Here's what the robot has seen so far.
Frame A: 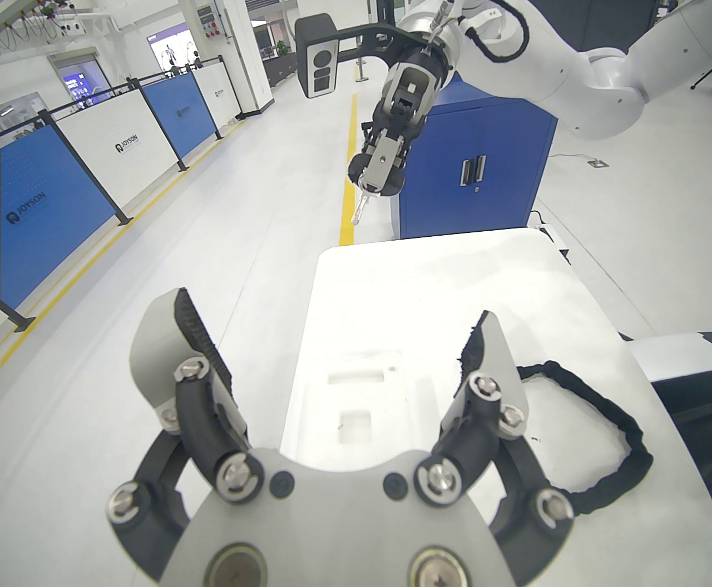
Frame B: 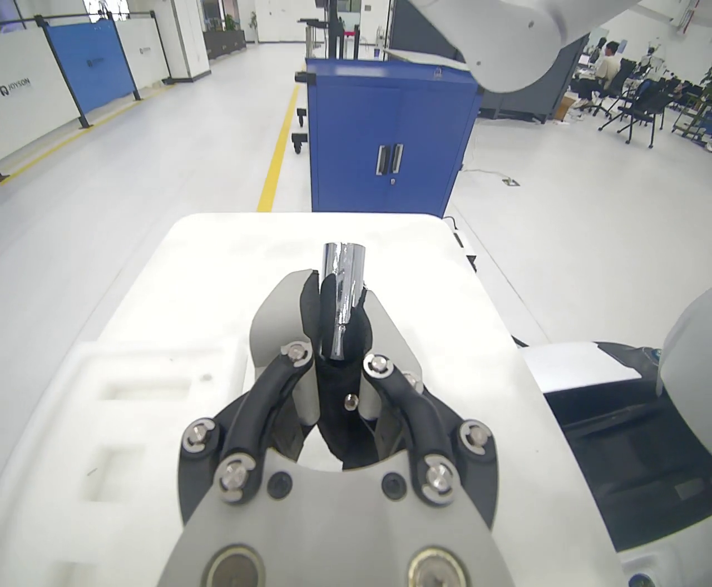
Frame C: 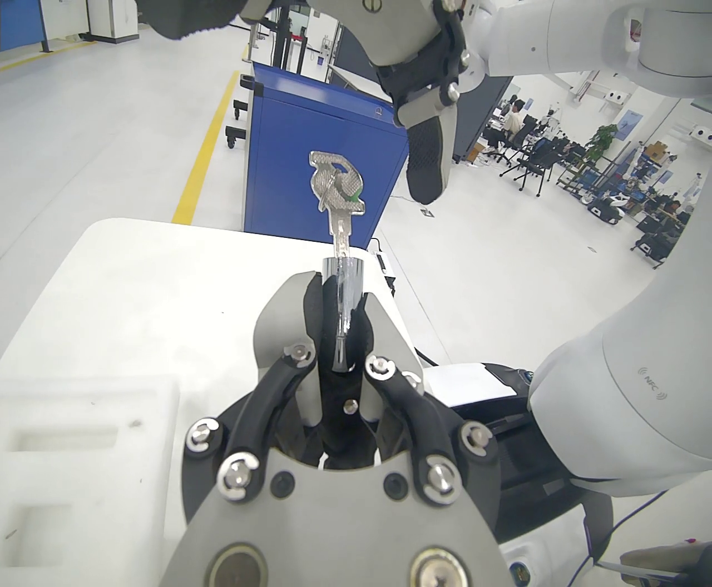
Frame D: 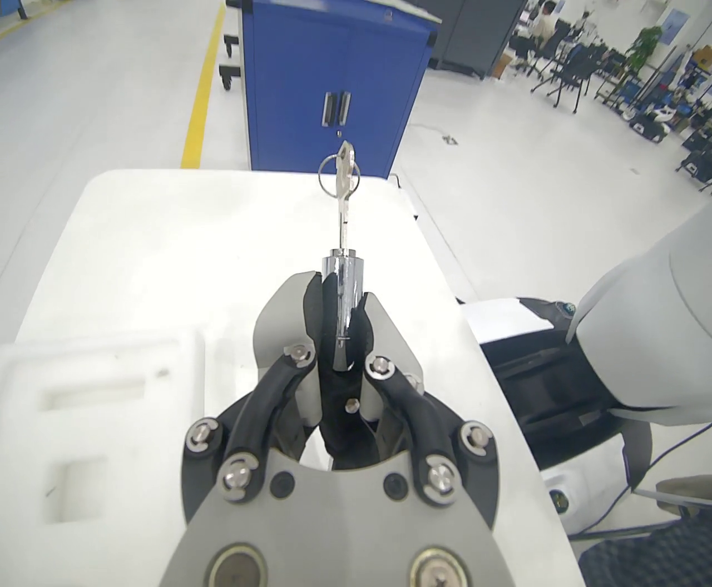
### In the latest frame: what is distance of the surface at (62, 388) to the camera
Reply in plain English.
It's roughly 0.24 m from the lens.

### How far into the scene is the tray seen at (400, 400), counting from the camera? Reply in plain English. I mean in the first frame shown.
Roughly 0.42 m from the viewpoint.

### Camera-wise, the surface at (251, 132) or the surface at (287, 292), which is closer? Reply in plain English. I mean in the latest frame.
It looks like the surface at (287, 292) is nearer.

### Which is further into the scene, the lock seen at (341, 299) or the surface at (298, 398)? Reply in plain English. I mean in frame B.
The lock seen at (341, 299) is deeper.

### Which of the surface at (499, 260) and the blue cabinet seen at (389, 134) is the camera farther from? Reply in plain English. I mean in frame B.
Probably the surface at (499, 260).

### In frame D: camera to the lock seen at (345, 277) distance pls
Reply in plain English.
It's 0.11 m away.

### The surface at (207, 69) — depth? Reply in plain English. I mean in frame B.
Around 4.90 m.

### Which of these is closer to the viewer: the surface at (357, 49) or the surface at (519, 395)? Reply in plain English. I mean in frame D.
The surface at (519, 395).

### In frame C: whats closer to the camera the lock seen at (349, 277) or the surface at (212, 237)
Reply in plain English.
The lock seen at (349, 277) is nearer the lens.

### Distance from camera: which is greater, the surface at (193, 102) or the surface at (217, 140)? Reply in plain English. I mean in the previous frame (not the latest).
The surface at (193, 102) sits farther back.

